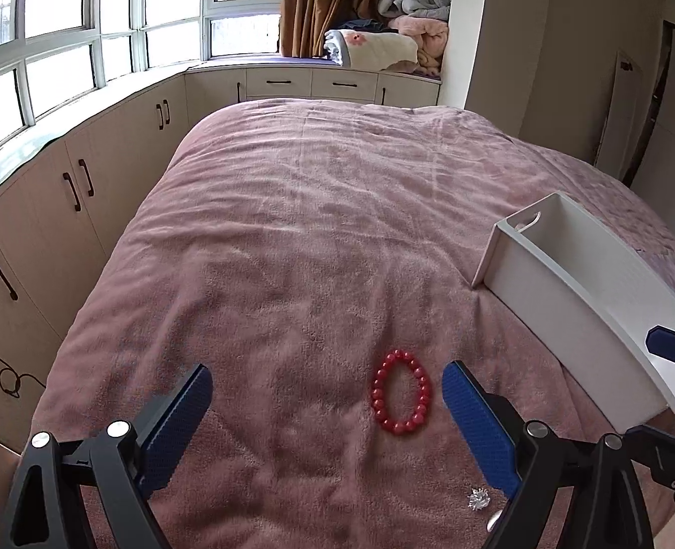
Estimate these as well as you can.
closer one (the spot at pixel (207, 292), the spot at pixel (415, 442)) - the spot at pixel (415, 442)
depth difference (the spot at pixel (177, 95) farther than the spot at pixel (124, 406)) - 105.4 cm
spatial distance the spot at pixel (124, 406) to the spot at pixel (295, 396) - 14.9 cm
